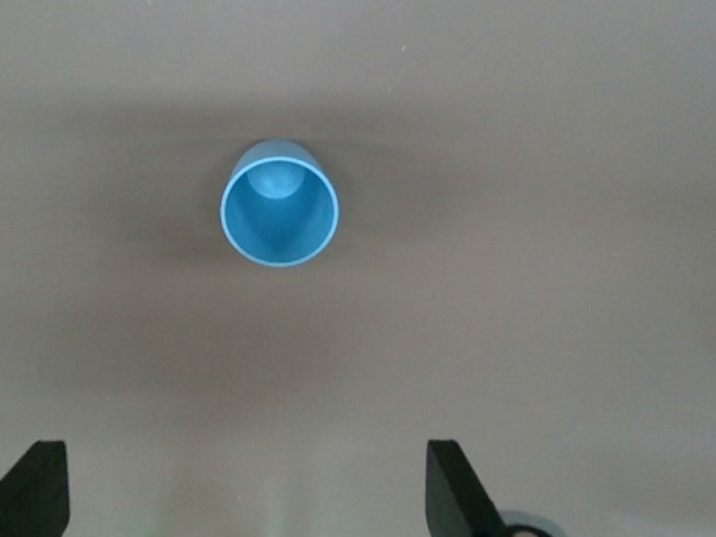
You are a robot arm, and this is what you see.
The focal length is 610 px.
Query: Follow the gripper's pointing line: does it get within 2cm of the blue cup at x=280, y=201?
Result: nope
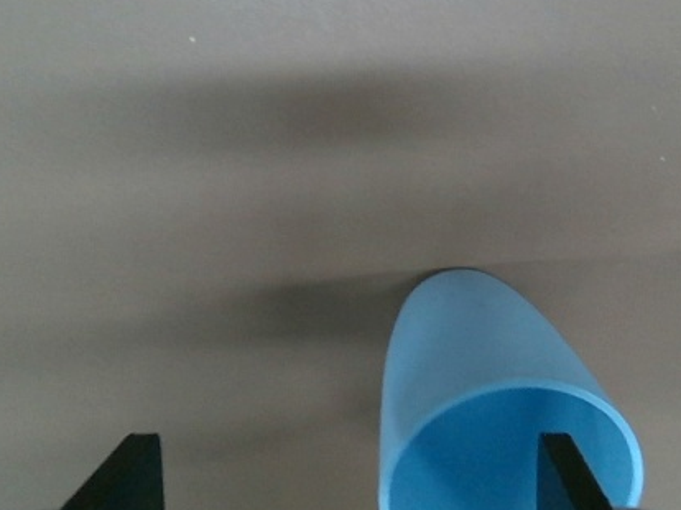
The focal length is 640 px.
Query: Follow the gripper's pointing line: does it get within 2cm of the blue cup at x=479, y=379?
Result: nope
